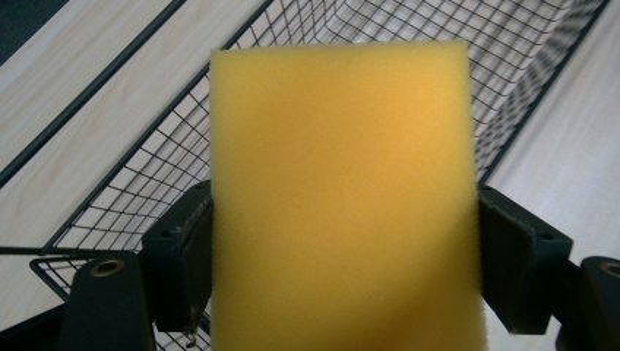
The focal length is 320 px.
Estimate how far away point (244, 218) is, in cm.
8.0
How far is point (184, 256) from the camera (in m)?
0.07
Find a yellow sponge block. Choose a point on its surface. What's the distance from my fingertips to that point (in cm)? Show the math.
Where the fingertips would meet: at (337, 196), depth ≈ 11.4 cm
Yellow sponge block: at (344, 198), depth ≈ 7.9 cm
Forward = object depth − fingertip depth = 7.9 − 11.4 = -3.5 cm
Right of the fingertips ≈ -0.1 cm
Down from the fingertips ≈ -0.2 cm
Total distance = √(forward² + right² + down²) = √((-3.5)² + (-0.1)² + (-0.2)²) = 3.5 cm
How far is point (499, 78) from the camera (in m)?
0.23
